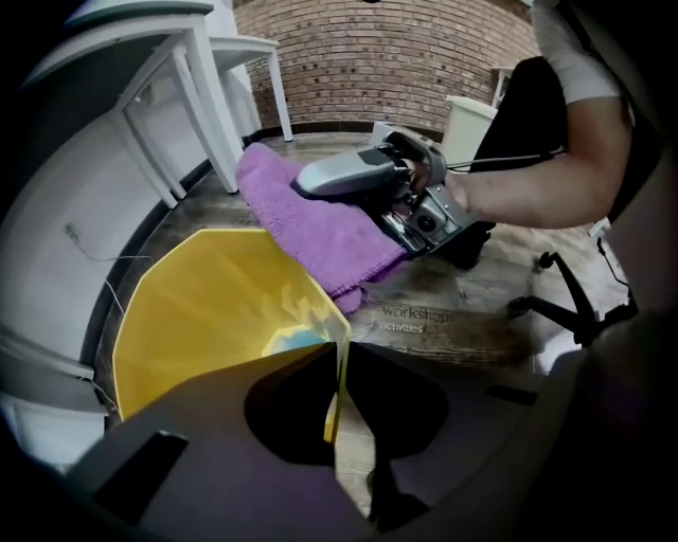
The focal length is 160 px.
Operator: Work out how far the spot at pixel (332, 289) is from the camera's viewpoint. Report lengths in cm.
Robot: 9 cm
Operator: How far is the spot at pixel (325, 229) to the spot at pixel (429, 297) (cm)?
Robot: 38 cm
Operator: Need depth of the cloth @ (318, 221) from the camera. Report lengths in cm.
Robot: 9 cm
